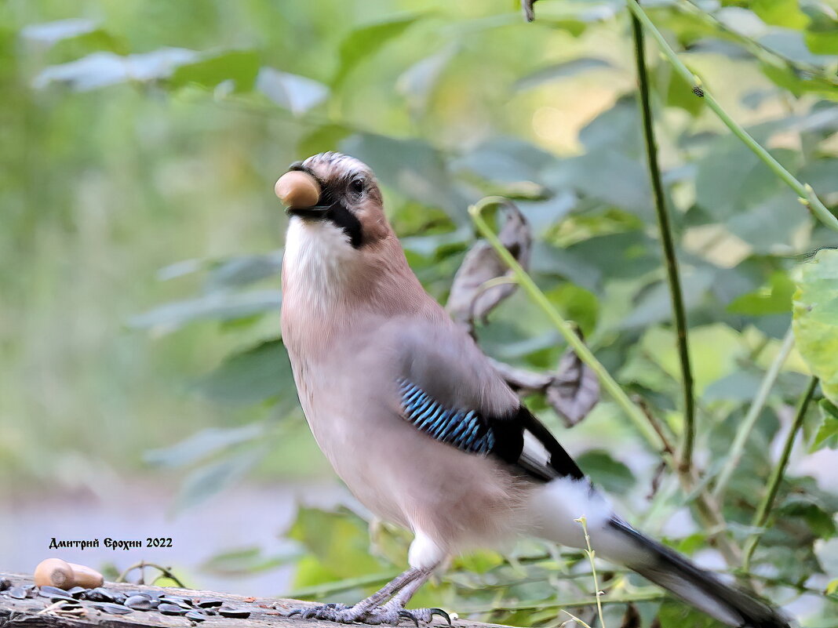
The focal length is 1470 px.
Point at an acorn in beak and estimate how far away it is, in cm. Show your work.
Pixel: (300, 194)
Opposite edges: (282, 176), (322, 215)
Size in pixels = √((322 - 282)² + (215 - 176)²) = 56 px
Physical size ≈ 2.7 cm
Distance = focal length × physical size / size in pixels = 1470 × 2.7 / 56 = 70.9 cm
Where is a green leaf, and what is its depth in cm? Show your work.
Pixel: (114, 70)
Opposite edges: (32, 81), (194, 58)
Size in pixels = √((194 - 32)² + (81 - 58)²) = 164 px
Physical size ≈ 9.6 cm
Distance = focal length × physical size / size in pixels = 1470 × 9.6 / 164 = 86.0 cm
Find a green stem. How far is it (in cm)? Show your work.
Pixel: (665, 246)
Opposite edges: (632, 15), (689, 467)
Size in pixels = √((689 - 632)² + (467 - 15)²) = 456 px
Physical size ≈ 23.5 cm
Distance = focal length × physical size / size in pixels = 1470 × 23.5 / 456 = 75.8 cm
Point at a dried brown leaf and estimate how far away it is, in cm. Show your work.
Pixel: (490, 269)
Opposite edges: (457, 322), (522, 215)
Size in pixels = √((522 - 457)² + (322 - 215)²) = 125 px
Physical size ≈ 7.1 cm
Distance = focal length × physical size / size in pixels = 1470 × 7.1 / 125 = 83.5 cm
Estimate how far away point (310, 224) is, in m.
0.718
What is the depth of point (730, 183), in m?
0.808
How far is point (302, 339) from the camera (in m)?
0.728
